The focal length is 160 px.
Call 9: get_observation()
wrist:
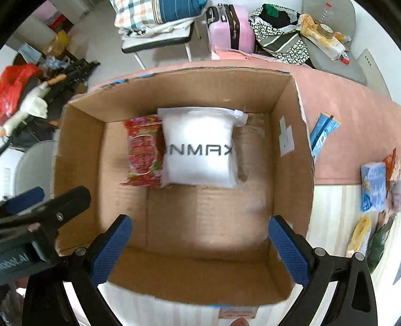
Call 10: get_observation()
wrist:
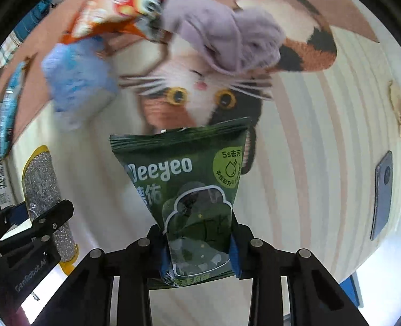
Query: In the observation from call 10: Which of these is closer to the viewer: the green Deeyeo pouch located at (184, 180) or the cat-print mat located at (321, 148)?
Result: the green Deeyeo pouch
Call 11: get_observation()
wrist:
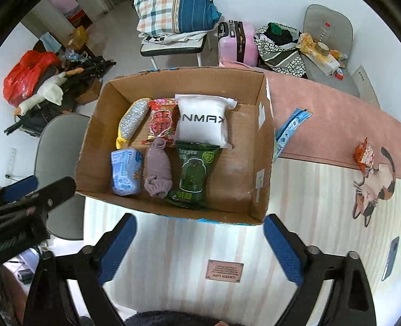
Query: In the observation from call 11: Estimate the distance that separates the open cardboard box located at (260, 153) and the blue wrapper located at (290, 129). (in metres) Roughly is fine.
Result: 0.11 m
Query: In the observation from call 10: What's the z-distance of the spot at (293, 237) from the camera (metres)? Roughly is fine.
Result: 0.15 m
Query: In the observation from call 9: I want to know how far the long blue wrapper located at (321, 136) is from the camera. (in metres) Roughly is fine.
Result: 0.21 m
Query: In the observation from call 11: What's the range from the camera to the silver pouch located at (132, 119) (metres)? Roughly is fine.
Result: 0.34 m
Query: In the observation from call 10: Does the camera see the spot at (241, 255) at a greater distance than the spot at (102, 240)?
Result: no
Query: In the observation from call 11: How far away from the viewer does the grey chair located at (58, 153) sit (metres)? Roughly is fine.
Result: 0.33 m
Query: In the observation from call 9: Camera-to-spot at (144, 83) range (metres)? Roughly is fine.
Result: 0.18 m
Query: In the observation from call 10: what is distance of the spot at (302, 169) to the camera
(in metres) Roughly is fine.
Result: 0.14 m
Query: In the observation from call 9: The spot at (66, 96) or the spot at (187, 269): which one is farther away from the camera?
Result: the spot at (66, 96)
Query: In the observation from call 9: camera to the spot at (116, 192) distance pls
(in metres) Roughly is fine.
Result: 0.27 m
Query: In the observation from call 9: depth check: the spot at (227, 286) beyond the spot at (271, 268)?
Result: no
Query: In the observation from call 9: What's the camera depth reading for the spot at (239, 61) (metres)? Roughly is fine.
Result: 0.28 m
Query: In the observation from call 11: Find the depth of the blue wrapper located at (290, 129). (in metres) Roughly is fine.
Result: 0.31 m
